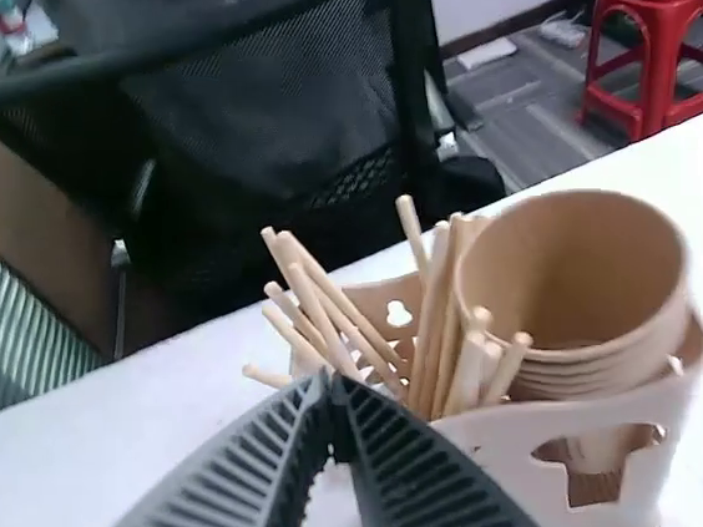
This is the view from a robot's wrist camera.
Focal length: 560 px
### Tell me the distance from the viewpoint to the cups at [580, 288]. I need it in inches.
9.2

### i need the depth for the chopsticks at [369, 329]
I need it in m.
0.251

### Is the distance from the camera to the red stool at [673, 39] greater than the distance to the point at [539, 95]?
no

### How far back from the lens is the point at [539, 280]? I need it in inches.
9.3

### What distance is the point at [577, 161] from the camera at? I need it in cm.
156.5

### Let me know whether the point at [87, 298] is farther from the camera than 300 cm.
no

